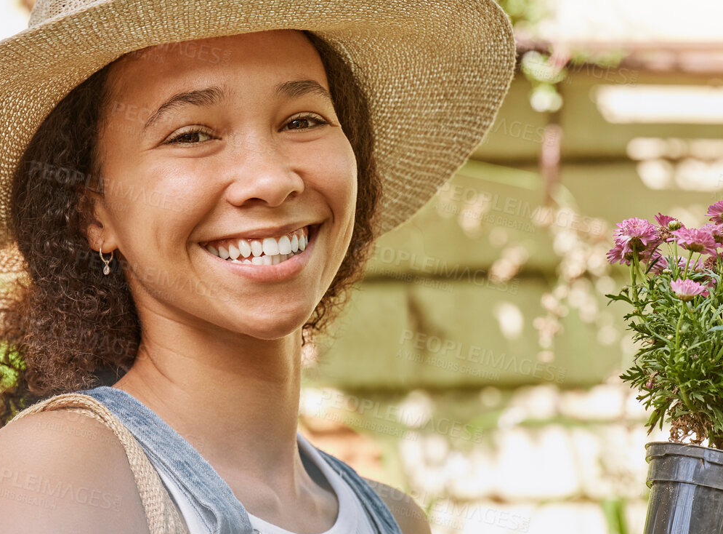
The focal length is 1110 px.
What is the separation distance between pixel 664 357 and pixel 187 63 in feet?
2.21

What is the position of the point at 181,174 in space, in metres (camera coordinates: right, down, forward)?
(-0.22, -0.11, 1.34)

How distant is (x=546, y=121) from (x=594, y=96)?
7.0 inches

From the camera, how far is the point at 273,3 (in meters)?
1.41

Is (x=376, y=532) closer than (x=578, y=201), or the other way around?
(x=376, y=532)

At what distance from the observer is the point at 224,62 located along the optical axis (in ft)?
4.55

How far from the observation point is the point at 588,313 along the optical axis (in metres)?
3.53

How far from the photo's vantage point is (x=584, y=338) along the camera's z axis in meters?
3.52

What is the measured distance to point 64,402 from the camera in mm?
1305

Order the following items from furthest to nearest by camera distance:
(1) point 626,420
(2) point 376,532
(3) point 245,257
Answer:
(1) point 626,420
(2) point 376,532
(3) point 245,257

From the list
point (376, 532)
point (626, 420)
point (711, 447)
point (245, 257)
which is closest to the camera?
point (711, 447)

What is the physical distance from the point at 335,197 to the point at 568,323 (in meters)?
2.21

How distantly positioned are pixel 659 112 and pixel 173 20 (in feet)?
8.27

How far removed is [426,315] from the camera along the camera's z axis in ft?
11.7

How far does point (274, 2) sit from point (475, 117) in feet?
2.05

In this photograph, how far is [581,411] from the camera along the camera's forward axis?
3.51m

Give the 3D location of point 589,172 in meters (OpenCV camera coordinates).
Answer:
(0.74, -0.30, 3.58)

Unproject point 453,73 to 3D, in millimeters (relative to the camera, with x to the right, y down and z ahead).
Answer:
(155, -324, 1867)

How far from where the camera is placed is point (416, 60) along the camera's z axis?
1.81 m

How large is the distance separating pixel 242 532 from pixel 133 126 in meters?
0.52

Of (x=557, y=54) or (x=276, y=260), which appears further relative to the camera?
(x=557, y=54)

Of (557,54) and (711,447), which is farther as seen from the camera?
(557,54)

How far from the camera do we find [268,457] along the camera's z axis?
1536 mm
